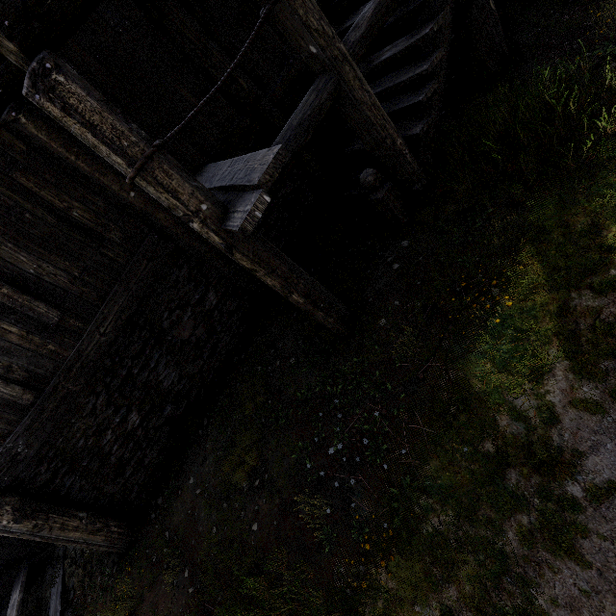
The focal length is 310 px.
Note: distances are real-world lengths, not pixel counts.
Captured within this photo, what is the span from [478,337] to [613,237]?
1.33 meters

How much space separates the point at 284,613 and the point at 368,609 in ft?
3.01

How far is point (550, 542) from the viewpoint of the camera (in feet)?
6.84

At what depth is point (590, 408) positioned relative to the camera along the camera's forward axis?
2.24m

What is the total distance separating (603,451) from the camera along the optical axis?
2104 mm

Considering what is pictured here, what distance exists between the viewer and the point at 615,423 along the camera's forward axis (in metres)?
2.12

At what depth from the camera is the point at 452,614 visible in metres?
2.27

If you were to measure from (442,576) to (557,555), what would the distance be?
85cm

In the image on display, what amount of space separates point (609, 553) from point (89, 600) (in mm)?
7860

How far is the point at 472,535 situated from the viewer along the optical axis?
7.90 feet

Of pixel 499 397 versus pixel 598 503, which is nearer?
pixel 598 503

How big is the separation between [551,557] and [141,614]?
5831mm

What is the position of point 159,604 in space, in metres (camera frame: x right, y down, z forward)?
(-2.21, 4.42, 4.59)

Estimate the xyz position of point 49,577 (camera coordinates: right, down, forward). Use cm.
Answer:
(-560, 583, 668)

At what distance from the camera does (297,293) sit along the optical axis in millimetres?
3871

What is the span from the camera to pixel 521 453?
2.38 metres

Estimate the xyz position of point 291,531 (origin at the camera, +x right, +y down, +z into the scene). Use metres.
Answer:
(-0.20, 2.67, 3.68)

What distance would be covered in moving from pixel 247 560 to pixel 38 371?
12.9 ft

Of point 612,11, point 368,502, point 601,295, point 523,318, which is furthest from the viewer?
point 612,11

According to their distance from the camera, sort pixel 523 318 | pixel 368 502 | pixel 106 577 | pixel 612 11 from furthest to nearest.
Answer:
pixel 106 577 > pixel 612 11 > pixel 368 502 > pixel 523 318

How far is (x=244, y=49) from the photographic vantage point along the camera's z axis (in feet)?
10.1

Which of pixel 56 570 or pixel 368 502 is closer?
pixel 368 502

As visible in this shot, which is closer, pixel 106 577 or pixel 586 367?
pixel 586 367
